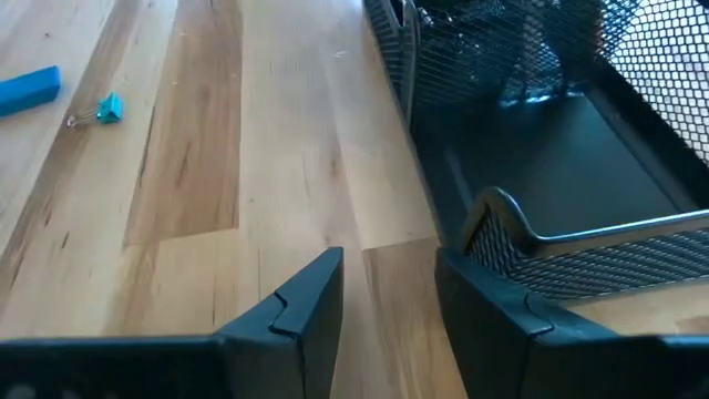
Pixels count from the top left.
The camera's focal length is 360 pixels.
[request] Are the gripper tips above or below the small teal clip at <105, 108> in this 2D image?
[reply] below
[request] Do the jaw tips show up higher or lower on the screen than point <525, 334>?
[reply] higher
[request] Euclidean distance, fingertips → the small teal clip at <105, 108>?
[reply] 16.0cm
